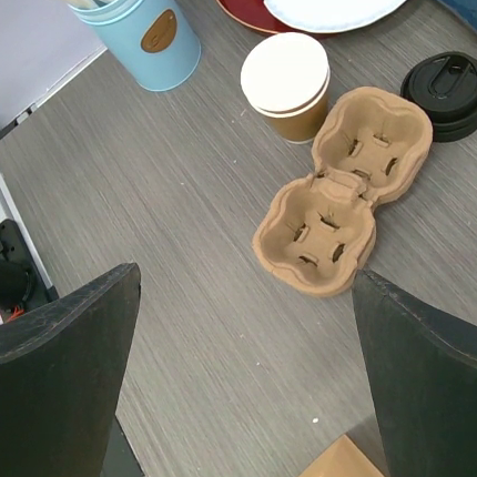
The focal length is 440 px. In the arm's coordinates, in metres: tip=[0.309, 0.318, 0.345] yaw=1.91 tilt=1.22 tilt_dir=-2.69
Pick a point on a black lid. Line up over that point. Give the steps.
Black lid: at (448, 83)
Going straight down, the gripper lands at: (335, 343)
Offset right in the picture ≈ 0.134 m
Offset up in the picture ≈ 0.252 m
Picture right, in the arm's axes = (cos(yaw), sin(yaw)) = (cos(1.91), sin(1.91)) = (-0.333, 0.943)
Picture up, in the arm's axes = (-sin(yaw), cos(yaw)) = (-0.943, -0.333)
Move = offset right × picture right + offset up × picture up = 0.134 × (-0.333, 0.943) + 0.252 × (-0.943, -0.333) = (-0.282, 0.042) m
Goal = tip + move = (0.309, 0.318) + (-0.282, 0.042) = (0.027, 0.360) m
Length of the move = √((-0.282)² + 0.042²) = 0.285 m
Already lined up (within 0.02 m)? 0.285 ≥ 0.02, so no
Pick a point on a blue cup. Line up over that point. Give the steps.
Blue cup: at (143, 28)
Going straight down, the gripper lands at: (335, 343)
Offset right in the picture ≈ -0.187 m
Offset up in the picture ≈ 0.343 m
Picture right, in the arm's axes = (cos(yaw), sin(yaw)) = (cos(1.91), sin(1.91)) = (-0.333, 0.943)
Picture up, in the arm's axes = (-sin(yaw), cos(yaw)) = (-0.943, -0.333)
Move = offset right × picture right + offset up × picture up = -0.187 × (-0.333, 0.943) + 0.343 × (-0.943, -0.333) = (-0.261, -0.291) m
Goal = tip + move = (0.309, 0.318) + (-0.261, -0.291) = (0.048, 0.027) m
Length of the move = √((-0.261)² + (-0.291)²) = 0.391 m
Already lined up (within 0.02 m)? 0.391 ≥ 0.02, so no
